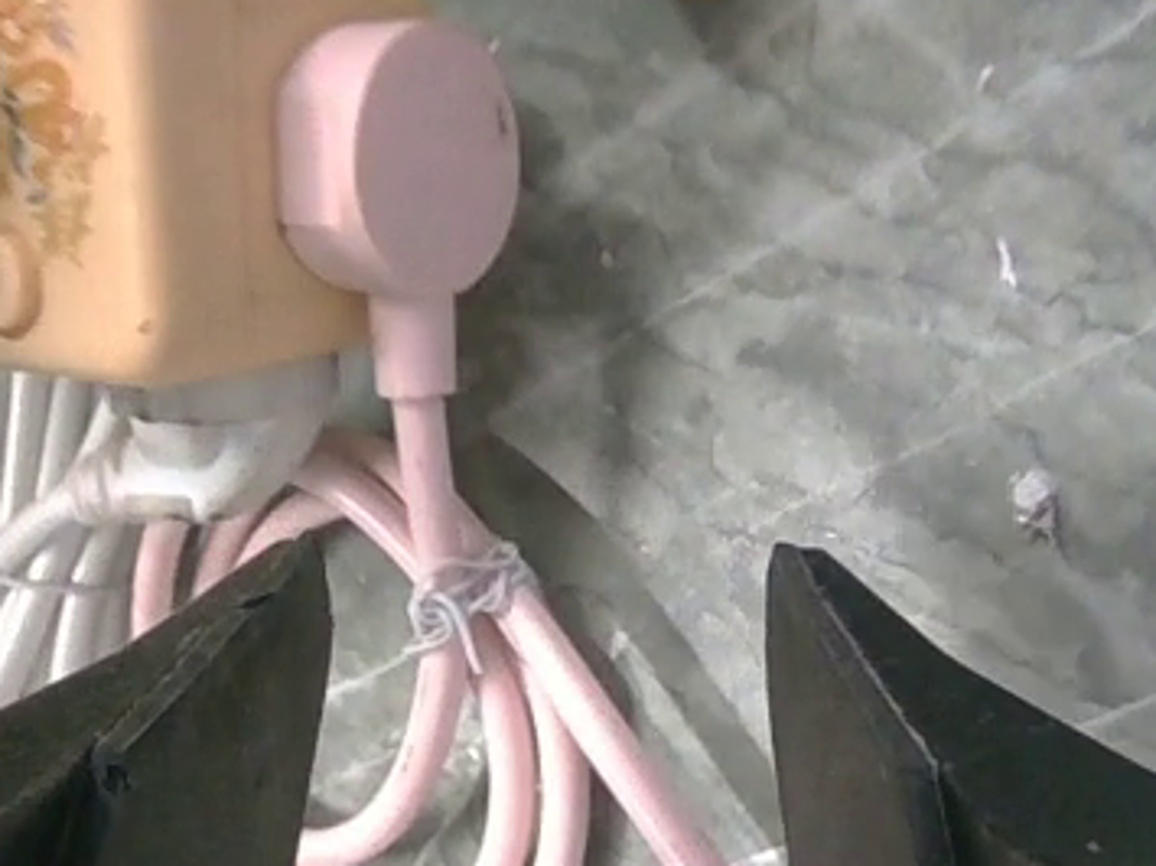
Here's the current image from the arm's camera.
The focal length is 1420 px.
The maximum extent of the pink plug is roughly 0.05 metres.
